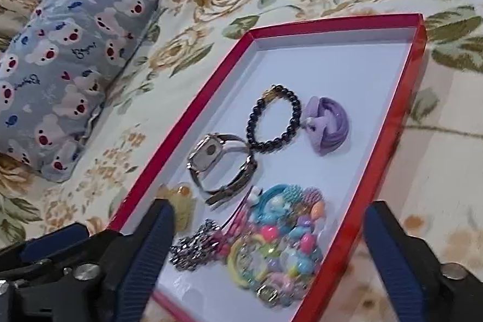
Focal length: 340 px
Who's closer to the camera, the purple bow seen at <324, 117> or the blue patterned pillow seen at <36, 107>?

It looks like the purple bow is nearer.

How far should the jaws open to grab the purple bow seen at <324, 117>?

3 centimetres, roughly.

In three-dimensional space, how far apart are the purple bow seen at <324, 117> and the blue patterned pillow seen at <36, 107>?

It's about 56 centimetres.

